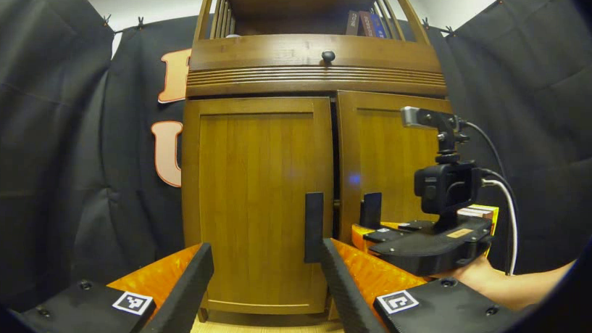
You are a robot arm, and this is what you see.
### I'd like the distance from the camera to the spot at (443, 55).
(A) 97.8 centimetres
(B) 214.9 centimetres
A

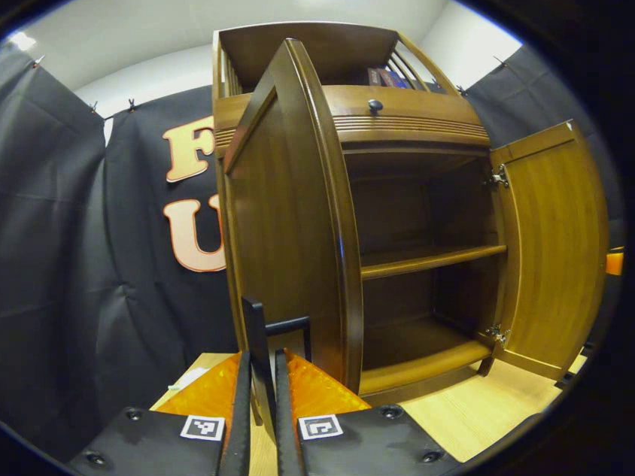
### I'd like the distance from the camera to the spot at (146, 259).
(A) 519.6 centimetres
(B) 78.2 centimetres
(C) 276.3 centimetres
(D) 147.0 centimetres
B

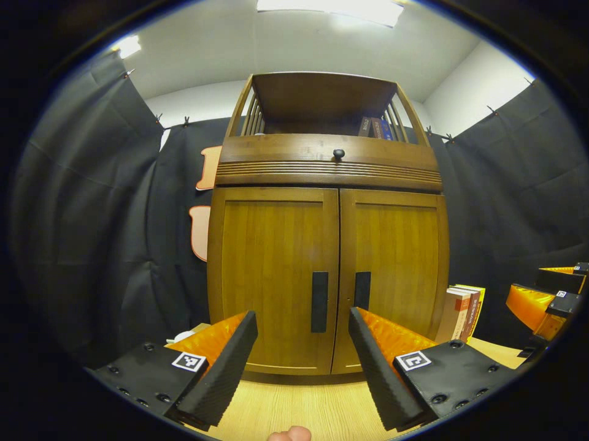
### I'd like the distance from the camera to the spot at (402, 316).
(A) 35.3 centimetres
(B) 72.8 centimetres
A

